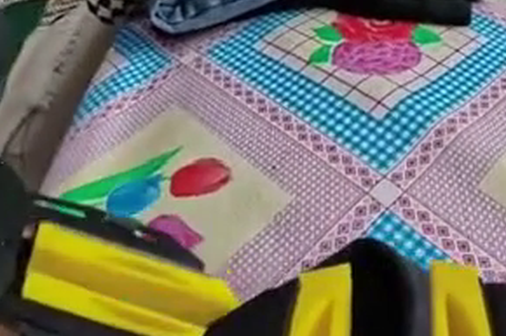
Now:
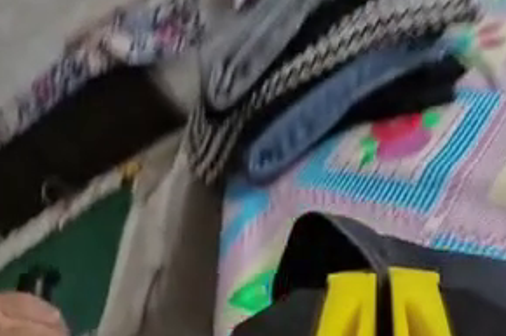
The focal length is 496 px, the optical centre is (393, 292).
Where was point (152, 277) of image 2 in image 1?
[25, 115]
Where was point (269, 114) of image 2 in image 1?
out of view
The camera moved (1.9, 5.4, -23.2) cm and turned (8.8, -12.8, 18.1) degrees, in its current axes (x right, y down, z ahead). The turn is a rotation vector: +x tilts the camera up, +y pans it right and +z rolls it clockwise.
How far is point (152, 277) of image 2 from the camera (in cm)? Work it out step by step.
Match in image 1: (25, 115)
Lens distortion: too large to triangulate
Depth ≈ 149.4 cm
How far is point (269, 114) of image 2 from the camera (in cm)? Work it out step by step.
Match in image 1: out of view, so can't triangulate
Depth ≈ 64.9 cm
